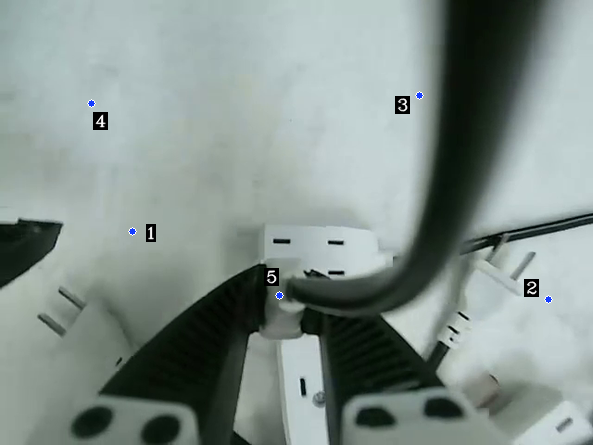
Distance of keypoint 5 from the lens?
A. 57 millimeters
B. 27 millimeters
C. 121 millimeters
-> C
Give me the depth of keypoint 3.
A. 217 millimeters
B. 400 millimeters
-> A
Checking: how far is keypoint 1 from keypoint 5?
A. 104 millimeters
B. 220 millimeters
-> A
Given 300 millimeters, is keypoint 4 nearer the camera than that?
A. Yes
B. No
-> A
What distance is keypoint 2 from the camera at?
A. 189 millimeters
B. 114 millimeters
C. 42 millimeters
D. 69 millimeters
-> A
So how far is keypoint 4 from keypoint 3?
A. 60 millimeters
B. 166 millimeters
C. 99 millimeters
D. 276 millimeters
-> B
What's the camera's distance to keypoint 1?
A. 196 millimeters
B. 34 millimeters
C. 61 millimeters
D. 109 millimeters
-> A
